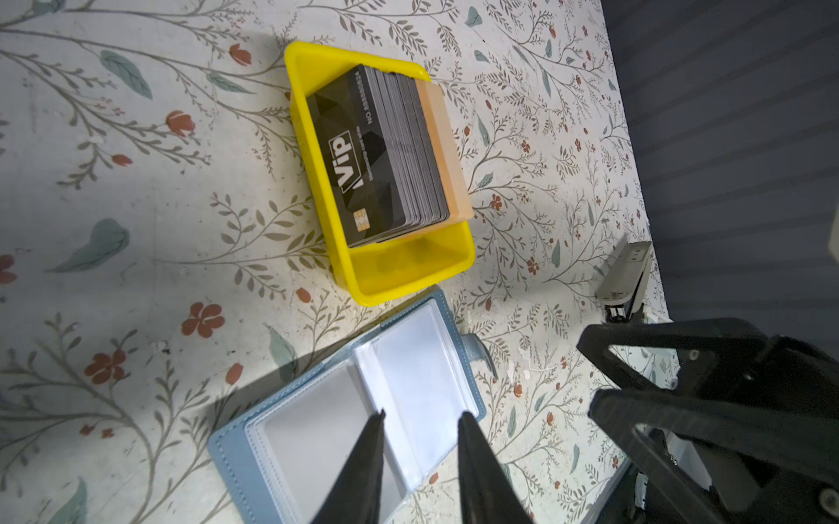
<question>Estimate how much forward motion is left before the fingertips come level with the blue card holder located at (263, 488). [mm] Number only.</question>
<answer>19</answer>
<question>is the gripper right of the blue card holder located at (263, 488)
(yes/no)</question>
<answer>Yes.</answer>
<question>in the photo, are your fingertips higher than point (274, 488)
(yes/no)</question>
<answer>Yes.</answer>
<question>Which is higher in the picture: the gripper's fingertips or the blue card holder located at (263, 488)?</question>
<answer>The gripper's fingertips.</answer>
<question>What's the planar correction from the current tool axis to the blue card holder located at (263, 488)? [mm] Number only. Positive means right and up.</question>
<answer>-75, -68</answer>
